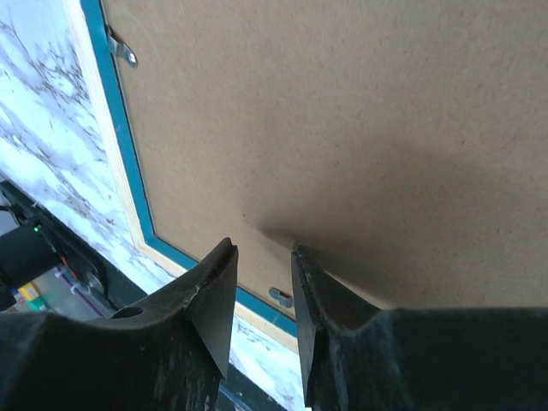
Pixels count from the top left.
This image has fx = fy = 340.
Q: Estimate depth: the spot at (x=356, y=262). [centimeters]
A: approximately 13.7 cm
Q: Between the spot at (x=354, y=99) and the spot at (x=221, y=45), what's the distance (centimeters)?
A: approximately 5.4 cm
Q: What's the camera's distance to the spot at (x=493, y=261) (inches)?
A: approximately 4.1 in
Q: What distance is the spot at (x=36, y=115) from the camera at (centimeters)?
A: approximately 26.7 cm
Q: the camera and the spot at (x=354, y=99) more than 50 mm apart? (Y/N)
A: Y
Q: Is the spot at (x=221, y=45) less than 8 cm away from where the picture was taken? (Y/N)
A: N
